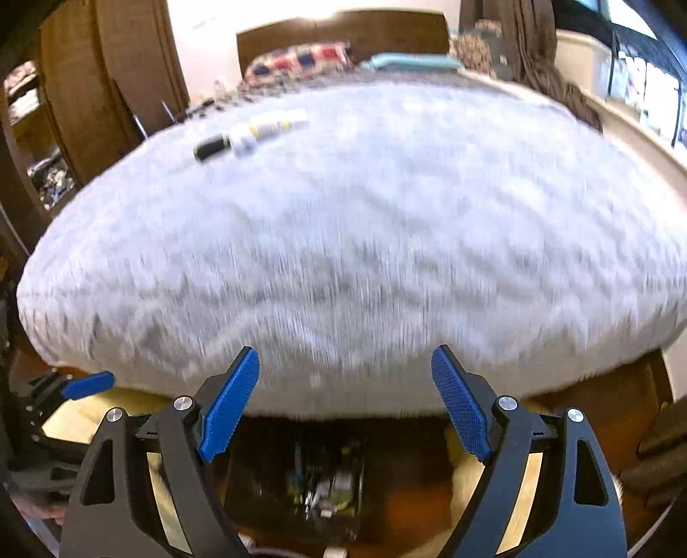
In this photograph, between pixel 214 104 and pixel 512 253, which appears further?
pixel 214 104

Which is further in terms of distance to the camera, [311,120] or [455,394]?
[311,120]

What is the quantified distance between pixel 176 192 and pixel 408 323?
0.275m

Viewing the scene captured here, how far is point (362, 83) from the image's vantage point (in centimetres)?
74.9

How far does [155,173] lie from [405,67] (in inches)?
56.46

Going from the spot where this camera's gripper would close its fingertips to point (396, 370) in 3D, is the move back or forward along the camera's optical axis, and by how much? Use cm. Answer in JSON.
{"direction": "forward", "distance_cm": 2.8}

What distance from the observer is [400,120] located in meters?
0.292

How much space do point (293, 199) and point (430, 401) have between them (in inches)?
7.19

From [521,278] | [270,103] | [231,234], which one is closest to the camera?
[521,278]

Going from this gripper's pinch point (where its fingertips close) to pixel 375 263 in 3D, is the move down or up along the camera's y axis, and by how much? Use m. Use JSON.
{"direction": "up", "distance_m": 0.047}

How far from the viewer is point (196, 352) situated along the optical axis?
0.558 ft

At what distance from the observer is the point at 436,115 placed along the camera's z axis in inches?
12.01

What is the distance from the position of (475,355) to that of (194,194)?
0.279m

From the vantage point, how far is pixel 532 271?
135mm

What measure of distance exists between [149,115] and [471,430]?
1.987m

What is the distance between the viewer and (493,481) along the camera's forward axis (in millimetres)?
41

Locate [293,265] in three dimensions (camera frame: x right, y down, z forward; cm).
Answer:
(-2.9, -1.0, 15.1)

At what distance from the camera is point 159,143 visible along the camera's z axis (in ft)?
1.738

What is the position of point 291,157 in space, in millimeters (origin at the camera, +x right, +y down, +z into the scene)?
(-51, -125, 240)

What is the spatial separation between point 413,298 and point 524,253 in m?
0.080

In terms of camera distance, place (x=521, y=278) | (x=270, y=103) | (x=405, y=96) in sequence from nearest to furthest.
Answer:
(x=521, y=278) < (x=405, y=96) < (x=270, y=103)

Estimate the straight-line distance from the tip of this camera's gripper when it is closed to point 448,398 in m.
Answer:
0.056

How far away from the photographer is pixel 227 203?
0.639 ft

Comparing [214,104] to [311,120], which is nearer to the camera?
[311,120]

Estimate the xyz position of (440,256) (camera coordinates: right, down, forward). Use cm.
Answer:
(5.5, -1.5, 14.3)

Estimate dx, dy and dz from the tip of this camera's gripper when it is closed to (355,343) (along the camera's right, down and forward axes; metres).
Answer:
(0.006, -0.001, 0.022)

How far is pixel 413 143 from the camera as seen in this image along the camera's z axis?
0.733 ft
